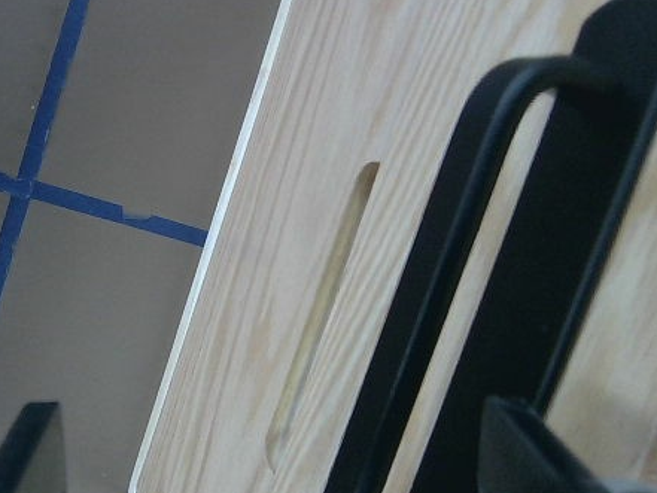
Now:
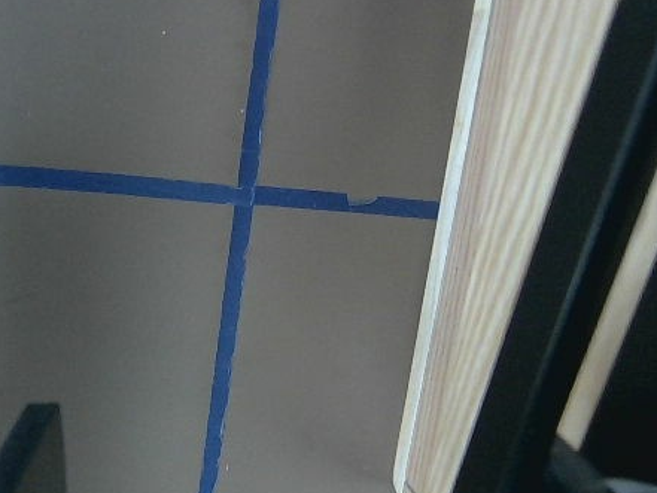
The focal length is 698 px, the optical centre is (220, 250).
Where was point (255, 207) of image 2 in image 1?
[31, 201]
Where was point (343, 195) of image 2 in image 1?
[119, 207]
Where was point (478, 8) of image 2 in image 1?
[264, 66]
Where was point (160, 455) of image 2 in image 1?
out of view
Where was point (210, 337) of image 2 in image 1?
out of view
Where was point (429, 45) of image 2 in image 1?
[217, 89]
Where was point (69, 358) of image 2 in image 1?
out of view
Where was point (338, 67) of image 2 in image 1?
[131, 89]
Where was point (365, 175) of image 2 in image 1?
[142, 192]
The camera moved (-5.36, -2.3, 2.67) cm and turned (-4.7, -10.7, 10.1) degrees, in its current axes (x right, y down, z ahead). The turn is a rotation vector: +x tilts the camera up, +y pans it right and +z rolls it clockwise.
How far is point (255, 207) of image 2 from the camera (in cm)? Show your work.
In image 1: (31, 201)
Lens distortion: small
Without the rotation = (31, 201) rotated by (4.7, 10.7, -10.1) degrees = (154, 168)
Disparity in x = 154 - 255 = -101 px
Pixels from centre = 154 - 220 = -66 px
Depth = (focal length * move right - pixels from centre * move ahead) / disparity = (698 * (-5.36) - (-66) * 2.67) / (-101) = (-3741.28 - (-176.22)) / (-101) = -3565.06 / (-101) = 35.3 cm
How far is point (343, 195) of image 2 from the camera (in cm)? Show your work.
In image 1: (119, 207)
Lens distortion: small
Without the rotation = (119, 207) rotated by (4.7, 10.7, -10.1) degrees = (238, 157)
Disparity in x = 238 - 343 = -105 px
Pixels from centre = 238 - 220 = 18 px
Depth = (focal length * move right - pixels from centre * move ahead) / disparity = (698 * (-5.36) - 18 * 2.67) / (-105) = (-3741.28 - 48.06) / (-105) = -3789.34 / (-105) = 36.1 cm
